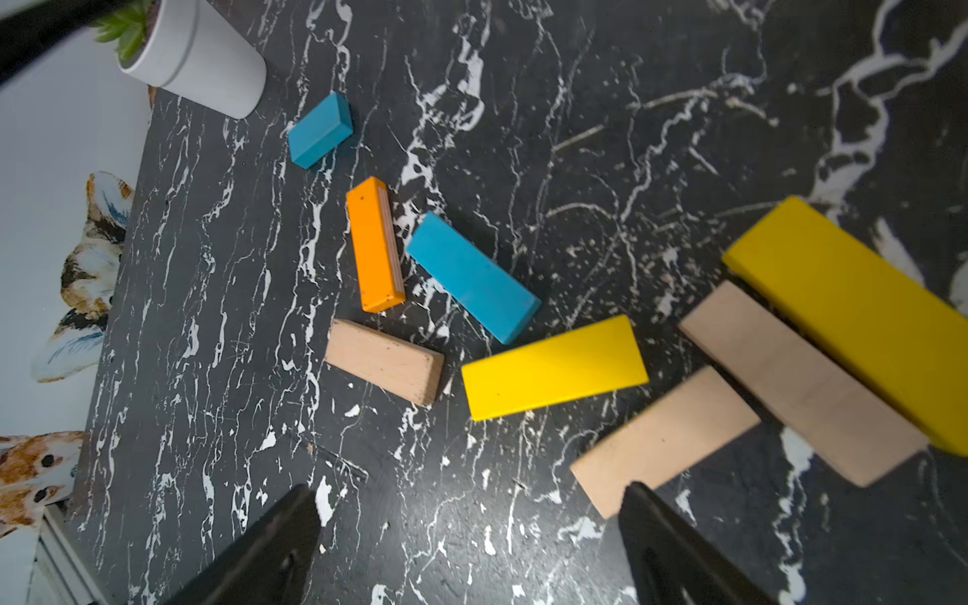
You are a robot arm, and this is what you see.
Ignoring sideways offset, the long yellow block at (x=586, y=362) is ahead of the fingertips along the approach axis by 7.2 centimetres.
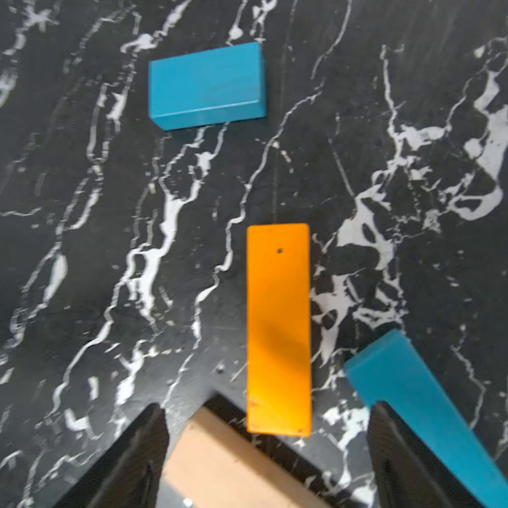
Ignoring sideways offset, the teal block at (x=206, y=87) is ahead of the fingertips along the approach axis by 10.3 centimetres.
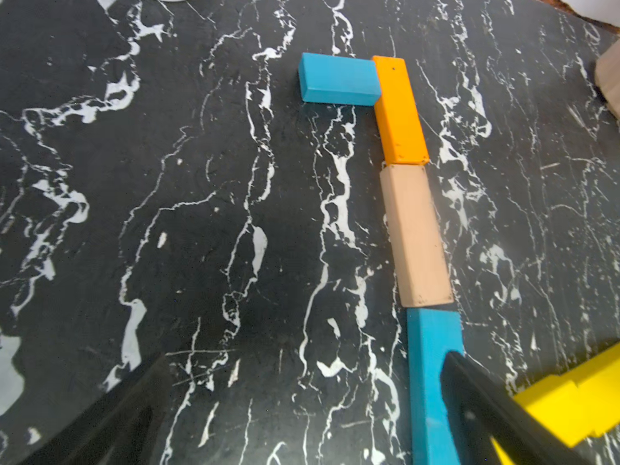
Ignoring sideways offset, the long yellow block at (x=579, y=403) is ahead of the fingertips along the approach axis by 4.4 centimetres.
